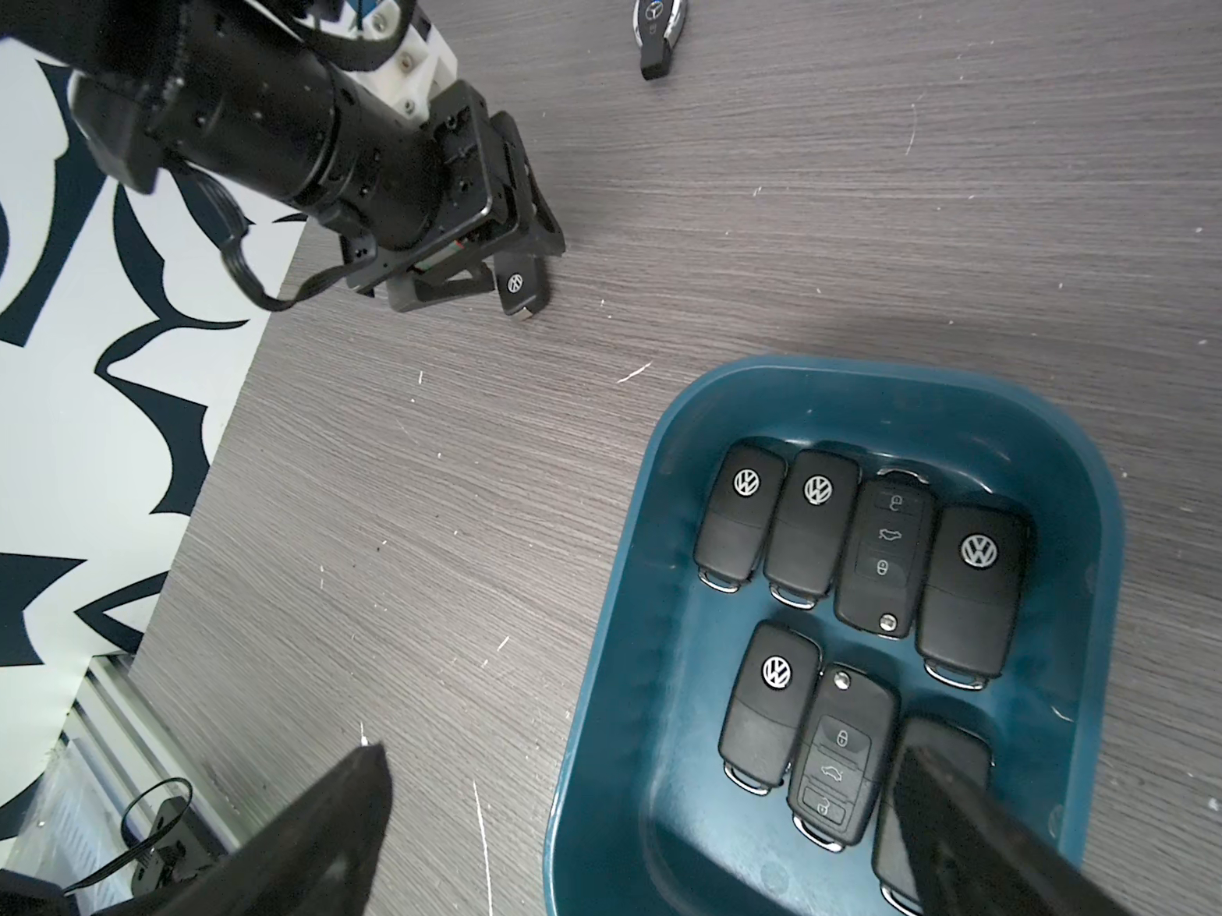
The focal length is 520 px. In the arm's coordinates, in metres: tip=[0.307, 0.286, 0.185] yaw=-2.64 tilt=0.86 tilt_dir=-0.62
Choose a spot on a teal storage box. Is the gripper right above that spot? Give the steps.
Teal storage box: at (622, 567)
Spot straight below the gripper: (821, 696)
Error right in the picture ≈ -0.072 m
Error up in the picture ≈ 0.048 m
Picture right, in the arm's axes = (cos(yaw), sin(yaw)) = (cos(-2.64), sin(-2.64)) = (-0.877, -0.481)
Picture up, in the arm's axes = (-sin(yaw), cos(yaw)) = (0.481, -0.877)
Move = error right × picture right + error up × picture up = -0.072 × (-0.877, -0.481) + 0.048 × (0.481, -0.877) = (0.086, -0.007) m
New position = tip + move = (0.307, 0.286) + (0.086, -0.007) = (0.393, 0.279) m
Distance to move = √(0.086² + (-0.007)²) = 0.086 m
Lined up (within 0.02 m)? 0.086 ≥ 0.02, so no
